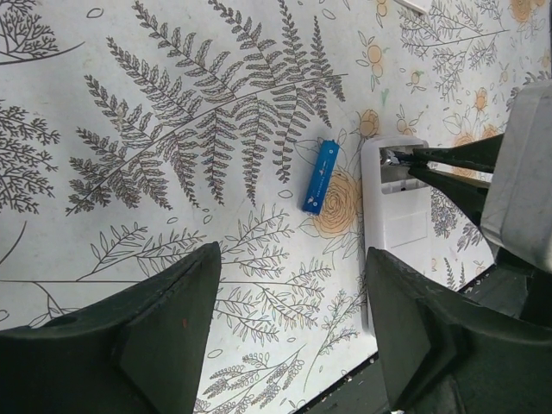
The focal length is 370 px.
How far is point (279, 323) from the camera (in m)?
0.208
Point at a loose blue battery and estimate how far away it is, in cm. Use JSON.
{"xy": [321, 176], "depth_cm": 20.5}
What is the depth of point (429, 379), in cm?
8.0
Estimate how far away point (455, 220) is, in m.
0.305
